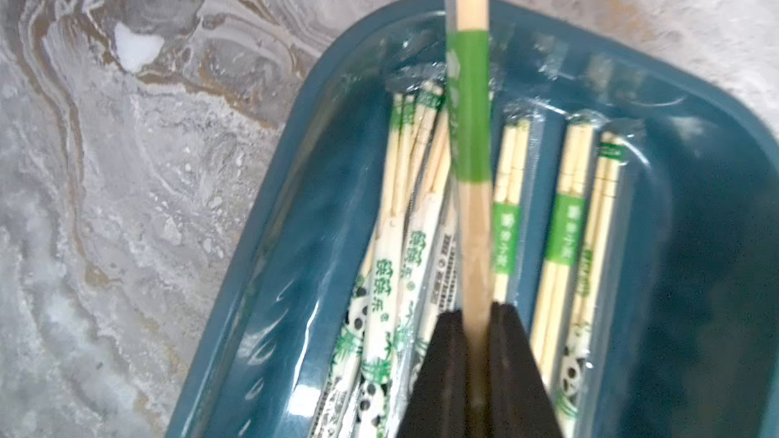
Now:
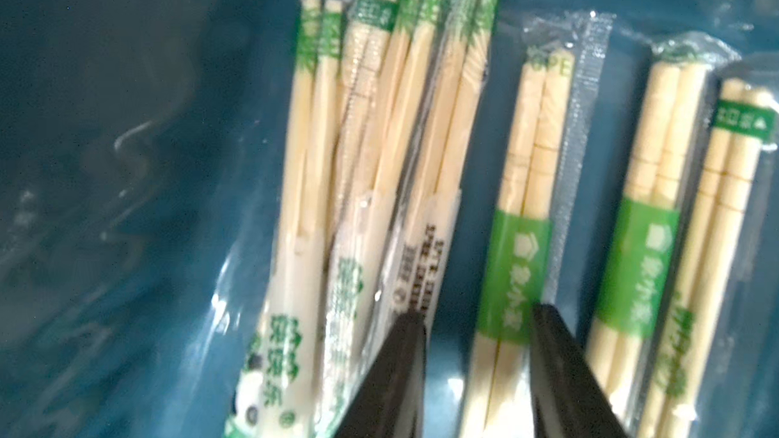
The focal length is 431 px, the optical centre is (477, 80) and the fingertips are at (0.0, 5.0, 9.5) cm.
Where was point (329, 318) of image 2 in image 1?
[406, 264]
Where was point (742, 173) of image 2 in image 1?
[611, 178]
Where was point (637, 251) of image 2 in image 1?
[564, 220]
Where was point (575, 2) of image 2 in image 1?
[529, 94]
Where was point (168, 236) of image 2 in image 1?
[320, 218]
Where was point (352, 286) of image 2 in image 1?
[419, 246]
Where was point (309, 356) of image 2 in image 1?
[396, 284]
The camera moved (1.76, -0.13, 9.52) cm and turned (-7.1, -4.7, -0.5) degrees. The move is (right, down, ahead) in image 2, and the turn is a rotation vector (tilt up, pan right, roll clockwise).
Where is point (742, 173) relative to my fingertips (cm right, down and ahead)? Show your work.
In image 1: (611, 178)
Lens distortion: small
Without the rotation = (611, 178) rotated by (7.1, 4.7, 0.5) degrees = (647, 126)
Shift in x = 647 - 742 = -95 px
Pixels from centre = 647 - 477 = 170 px
Depth = (focal length * move right - pixels from centre * move ahead) / shift = (431 * 1.76 - 170 * 9.52) / (-95) = (758.56 - 1618.4) / (-95) = -859.84 / (-95) = 9.1 cm
Right of the camera: about 5.6 cm
Down from the camera: about 1.8 cm
Offset = (right, down, depth) - fingertips = (5.6, 1.8, 9.1) - (0.0, 5.0, 9.5) = (5.6, -3.2, -0.4) cm
Between the fingers? no
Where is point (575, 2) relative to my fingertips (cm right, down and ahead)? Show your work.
In image 1: (529, 94)
Lens distortion: small, but non-square pixels can throw off triangulation
Estimated depth: about 9.5 cm
Right of the camera = (x - centre x) * depth / focal length = (575 - 477) * 9.5 / 431 = 2.2 cm
Down from the camera = (y - centre y) * depth / focal length = (2 - 80) * 9.5 / 431 = -1.7 cm
Offset = (right, down, depth) - fingertips = (2.2, -1.7, 9.5) - (0.0, 5.0, 9.5) = (2.2, -6.7, 0.0) cm
Between the fingers? no
